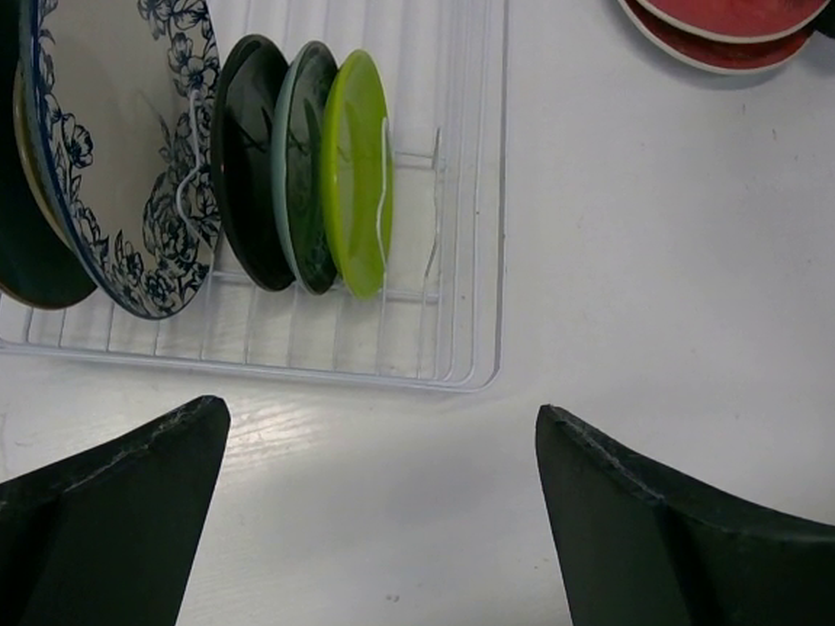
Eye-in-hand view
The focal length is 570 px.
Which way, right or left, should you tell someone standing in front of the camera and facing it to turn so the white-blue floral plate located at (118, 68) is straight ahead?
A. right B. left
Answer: A
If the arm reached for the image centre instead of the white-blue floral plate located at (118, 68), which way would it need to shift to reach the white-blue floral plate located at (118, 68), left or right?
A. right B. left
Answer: B
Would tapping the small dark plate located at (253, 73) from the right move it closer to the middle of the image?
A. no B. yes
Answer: A
